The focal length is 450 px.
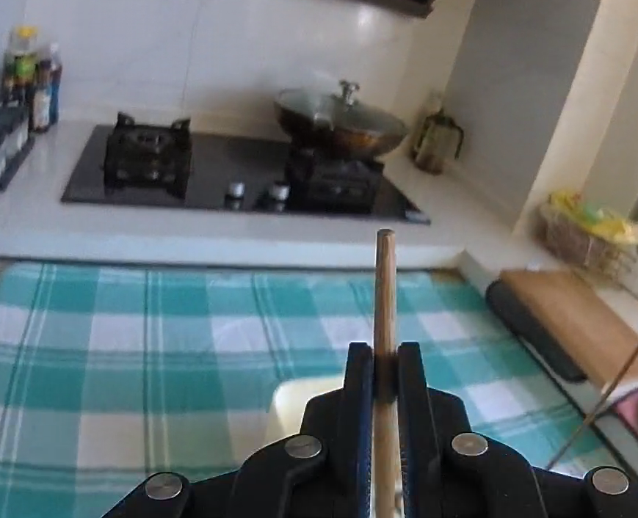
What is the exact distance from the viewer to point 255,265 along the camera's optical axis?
0.776 m

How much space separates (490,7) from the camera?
1.121 meters

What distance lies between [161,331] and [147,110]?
75.3 centimetres

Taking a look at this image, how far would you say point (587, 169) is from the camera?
1.025 metres

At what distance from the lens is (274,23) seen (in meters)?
1.089

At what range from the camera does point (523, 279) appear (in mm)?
798

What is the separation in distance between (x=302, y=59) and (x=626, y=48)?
2.840 ft

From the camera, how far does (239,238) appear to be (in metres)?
0.743

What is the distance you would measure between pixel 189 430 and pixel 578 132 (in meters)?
1.042

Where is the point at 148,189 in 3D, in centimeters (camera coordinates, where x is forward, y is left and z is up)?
(80.4, 32.2, 12.6)

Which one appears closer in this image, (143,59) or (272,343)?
(272,343)

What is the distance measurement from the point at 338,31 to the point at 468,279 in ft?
2.519

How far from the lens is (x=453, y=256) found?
906 millimetres

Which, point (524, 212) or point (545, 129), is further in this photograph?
point (524, 212)

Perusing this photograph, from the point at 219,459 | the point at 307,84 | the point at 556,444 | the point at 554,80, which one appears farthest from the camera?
the point at 307,84

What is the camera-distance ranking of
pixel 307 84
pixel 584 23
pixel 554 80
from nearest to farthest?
pixel 584 23 < pixel 554 80 < pixel 307 84

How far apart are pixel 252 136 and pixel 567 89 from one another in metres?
0.846

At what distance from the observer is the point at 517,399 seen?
0.625m

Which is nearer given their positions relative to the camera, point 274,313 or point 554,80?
point 274,313

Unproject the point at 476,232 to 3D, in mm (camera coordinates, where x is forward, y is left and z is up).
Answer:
(993, -360, 59)

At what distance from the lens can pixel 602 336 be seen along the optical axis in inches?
26.66

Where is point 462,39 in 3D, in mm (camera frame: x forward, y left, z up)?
(1249, -433, 688)

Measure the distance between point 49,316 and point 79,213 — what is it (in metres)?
0.200
